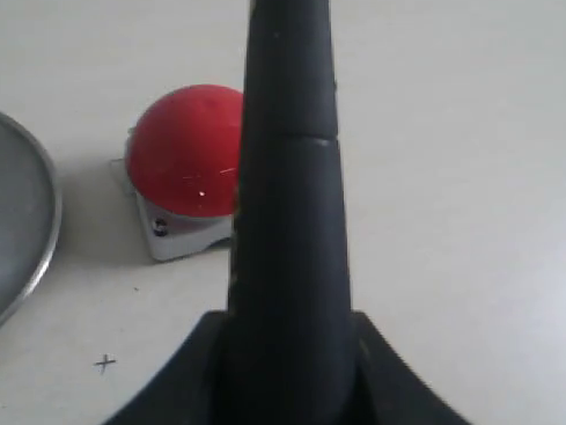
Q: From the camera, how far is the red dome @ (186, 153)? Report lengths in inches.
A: ~11.8 in
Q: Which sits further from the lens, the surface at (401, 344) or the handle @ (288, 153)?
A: The surface at (401, 344)
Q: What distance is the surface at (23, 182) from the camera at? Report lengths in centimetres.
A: ~34.0 cm
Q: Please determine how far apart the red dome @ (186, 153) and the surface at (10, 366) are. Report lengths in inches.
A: ~5.3 in
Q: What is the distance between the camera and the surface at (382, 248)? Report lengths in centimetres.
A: ~35.9 cm
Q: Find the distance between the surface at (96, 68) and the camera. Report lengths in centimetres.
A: ~42.0 cm
